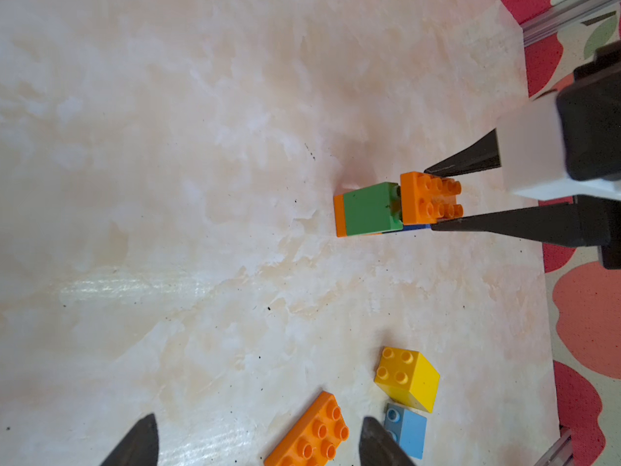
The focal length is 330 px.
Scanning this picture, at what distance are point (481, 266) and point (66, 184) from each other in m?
0.472

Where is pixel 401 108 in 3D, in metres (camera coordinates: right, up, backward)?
(0.090, 0.120, -0.367)

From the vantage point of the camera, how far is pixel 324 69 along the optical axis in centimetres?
28.3

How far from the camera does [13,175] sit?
12.4 centimetres

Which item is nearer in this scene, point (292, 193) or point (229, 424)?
point (229, 424)

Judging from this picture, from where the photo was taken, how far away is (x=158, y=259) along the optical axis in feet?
0.542

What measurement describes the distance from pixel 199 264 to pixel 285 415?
0.112 meters

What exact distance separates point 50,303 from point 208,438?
108mm

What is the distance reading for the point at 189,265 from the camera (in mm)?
178

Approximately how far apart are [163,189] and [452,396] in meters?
0.364

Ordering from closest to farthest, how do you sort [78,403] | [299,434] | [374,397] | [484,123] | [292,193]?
[78,403]
[299,434]
[292,193]
[374,397]
[484,123]

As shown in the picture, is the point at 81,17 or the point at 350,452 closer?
the point at 81,17

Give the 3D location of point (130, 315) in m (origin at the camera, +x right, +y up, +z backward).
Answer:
(-0.090, -0.039, -0.152)

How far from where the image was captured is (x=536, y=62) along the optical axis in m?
0.775

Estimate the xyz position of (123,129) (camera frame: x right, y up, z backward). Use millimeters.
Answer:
(-98, 50, -160)

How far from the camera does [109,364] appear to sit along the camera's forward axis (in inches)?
5.61

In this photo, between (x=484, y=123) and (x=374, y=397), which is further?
(x=484, y=123)

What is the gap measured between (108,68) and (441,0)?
459 millimetres

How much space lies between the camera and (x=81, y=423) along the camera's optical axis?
0.131 m

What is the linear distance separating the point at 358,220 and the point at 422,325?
0.503 feet

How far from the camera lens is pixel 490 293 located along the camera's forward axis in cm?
48.3

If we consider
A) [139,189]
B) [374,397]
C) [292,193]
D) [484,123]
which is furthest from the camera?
[484,123]

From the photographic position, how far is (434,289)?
1.227ft
